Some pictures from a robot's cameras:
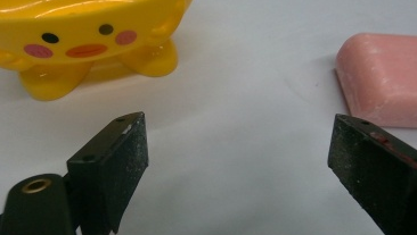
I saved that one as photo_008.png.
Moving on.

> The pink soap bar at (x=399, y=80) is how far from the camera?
12.2 centimeters
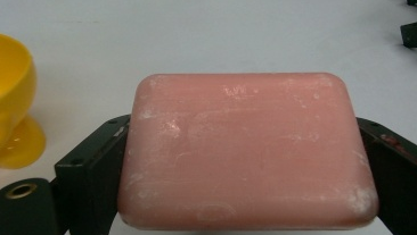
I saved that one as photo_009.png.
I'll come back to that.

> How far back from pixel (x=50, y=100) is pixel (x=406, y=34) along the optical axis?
4.4 centimeters
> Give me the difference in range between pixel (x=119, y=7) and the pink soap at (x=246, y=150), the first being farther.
16.2 centimeters
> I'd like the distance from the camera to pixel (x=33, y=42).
20.2 centimeters
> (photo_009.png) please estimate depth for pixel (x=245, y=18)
23.7 centimeters
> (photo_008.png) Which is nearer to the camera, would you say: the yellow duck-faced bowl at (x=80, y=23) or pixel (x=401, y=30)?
the yellow duck-faced bowl at (x=80, y=23)
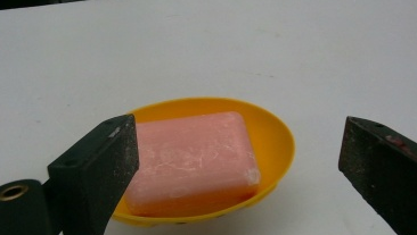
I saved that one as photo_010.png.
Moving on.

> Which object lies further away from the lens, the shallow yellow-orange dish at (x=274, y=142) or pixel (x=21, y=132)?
pixel (x=21, y=132)
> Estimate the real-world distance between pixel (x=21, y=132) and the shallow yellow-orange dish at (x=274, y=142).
20.2 centimeters
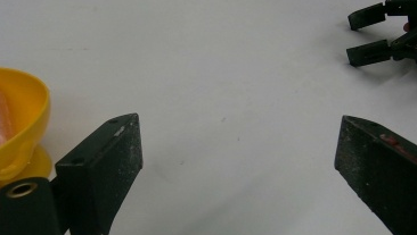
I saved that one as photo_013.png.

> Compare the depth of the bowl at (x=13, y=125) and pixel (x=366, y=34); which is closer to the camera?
the bowl at (x=13, y=125)
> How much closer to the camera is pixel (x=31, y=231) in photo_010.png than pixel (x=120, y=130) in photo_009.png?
3.0 centimeters
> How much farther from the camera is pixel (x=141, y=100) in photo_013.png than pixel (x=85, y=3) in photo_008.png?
7.3 centimeters
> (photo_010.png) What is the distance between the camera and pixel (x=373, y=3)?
34.3 centimeters
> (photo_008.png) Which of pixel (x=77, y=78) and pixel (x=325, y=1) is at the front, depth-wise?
pixel (x=77, y=78)
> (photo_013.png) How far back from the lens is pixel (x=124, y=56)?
24.2 centimeters
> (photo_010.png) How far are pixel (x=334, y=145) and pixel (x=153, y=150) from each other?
15.6 centimeters
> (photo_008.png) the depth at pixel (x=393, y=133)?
13.7 centimeters
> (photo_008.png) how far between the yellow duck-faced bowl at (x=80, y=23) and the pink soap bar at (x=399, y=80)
14.9 centimeters
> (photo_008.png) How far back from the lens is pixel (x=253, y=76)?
15.4 centimeters
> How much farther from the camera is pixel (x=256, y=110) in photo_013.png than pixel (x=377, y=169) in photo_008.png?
15.3 centimeters
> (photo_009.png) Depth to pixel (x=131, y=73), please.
19.2 centimeters
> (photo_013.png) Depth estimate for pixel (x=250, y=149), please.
20.1 centimeters
